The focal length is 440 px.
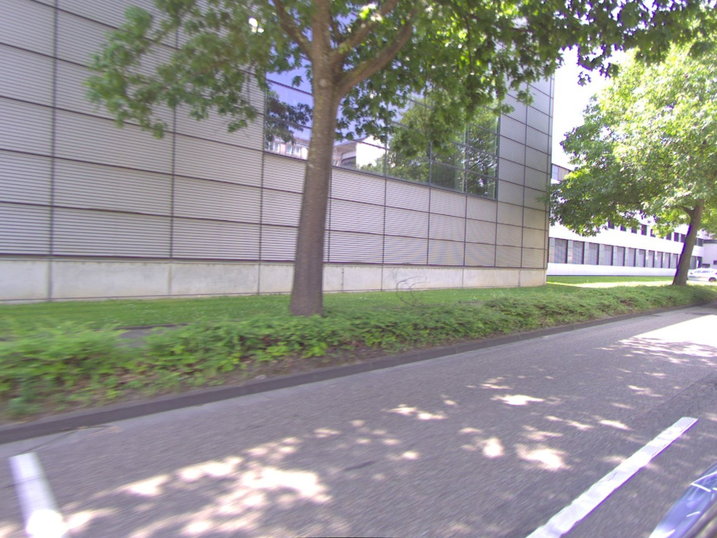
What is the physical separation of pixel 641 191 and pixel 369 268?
581 inches

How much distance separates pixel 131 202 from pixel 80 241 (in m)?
1.52

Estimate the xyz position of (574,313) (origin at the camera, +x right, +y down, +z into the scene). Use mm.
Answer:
(5438, 1084, 11371)

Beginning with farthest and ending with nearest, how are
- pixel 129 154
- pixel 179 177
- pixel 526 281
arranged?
pixel 526 281
pixel 179 177
pixel 129 154

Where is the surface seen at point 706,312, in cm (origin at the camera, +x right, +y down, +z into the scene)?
(1182, 142, 1543)

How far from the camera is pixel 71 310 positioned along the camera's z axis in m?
8.89

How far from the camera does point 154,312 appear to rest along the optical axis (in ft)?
29.9

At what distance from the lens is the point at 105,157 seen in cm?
1090

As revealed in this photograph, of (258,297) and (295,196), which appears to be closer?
(258,297)

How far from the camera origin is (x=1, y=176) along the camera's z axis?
375 inches

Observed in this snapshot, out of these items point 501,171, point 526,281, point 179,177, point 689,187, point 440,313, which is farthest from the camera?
point 526,281

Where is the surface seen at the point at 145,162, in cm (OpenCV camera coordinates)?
(-559, -269, 1152)

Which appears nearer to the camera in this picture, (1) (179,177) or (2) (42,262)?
(2) (42,262)

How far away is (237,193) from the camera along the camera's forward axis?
13282 millimetres

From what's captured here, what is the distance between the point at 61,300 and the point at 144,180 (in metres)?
3.47

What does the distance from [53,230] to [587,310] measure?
13464 mm

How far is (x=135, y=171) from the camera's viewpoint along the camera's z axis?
11330mm

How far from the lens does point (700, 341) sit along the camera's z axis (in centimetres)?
933

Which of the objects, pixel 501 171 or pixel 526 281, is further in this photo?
pixel 526 281

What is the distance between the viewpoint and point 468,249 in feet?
70.0

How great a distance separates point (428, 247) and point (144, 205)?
11703 mm

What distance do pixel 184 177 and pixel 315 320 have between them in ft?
25.4

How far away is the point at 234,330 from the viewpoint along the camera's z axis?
564 centimetres
